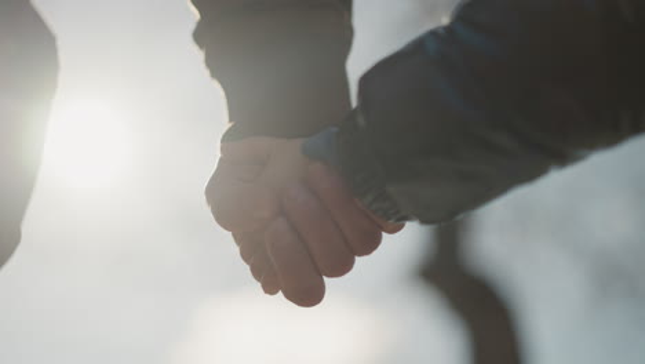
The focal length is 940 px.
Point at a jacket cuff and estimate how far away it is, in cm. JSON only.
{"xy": [356, 166], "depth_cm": 52.3}
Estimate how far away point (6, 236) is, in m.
0.525
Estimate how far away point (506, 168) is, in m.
0.470
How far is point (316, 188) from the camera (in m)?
0.562
